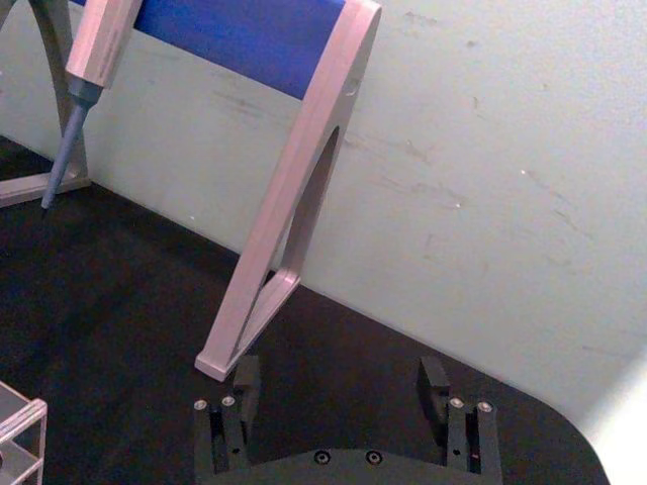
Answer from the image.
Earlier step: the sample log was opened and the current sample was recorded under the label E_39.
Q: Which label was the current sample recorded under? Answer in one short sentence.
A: The current sample was recorded under the label E_39.
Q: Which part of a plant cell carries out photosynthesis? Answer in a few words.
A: The chloroplast.
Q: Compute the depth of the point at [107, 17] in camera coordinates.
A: About 10.0 inches
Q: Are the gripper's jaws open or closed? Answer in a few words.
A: They are open.
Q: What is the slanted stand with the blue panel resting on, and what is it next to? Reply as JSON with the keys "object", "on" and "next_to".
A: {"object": "stand with blue panel", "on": "black surface", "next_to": "pale wall"}
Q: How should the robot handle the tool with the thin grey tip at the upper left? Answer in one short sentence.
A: Grip it gently by its thicker upper body and keep the thin tip from hitting anything.
